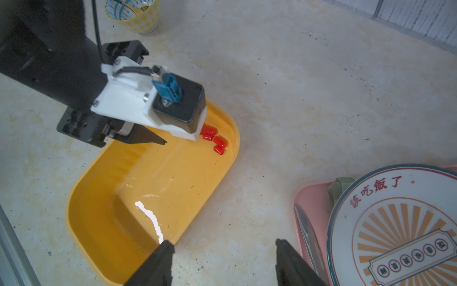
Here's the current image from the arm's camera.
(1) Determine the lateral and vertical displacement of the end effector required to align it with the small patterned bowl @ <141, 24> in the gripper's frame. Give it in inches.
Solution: It's 6.9in left and 6.2in up in the gripper's frame.
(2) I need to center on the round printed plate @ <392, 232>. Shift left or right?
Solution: I'm going with right.
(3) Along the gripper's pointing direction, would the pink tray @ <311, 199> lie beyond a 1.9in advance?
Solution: Yes.
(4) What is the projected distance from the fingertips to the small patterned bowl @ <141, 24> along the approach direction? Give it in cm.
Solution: Roughly 33.9cm.
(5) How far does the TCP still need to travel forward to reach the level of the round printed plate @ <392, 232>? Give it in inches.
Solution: Close to 2.9in.
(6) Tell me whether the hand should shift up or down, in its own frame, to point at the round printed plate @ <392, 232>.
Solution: To aim directly at the round printed plate @ <392, 232>, the end effector must shift, in its own frame, down.
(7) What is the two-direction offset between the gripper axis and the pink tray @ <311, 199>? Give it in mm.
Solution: The alignment correction needed for the pink tray @ <311, 199> in the tool frame is 123mm right and 73mm down.
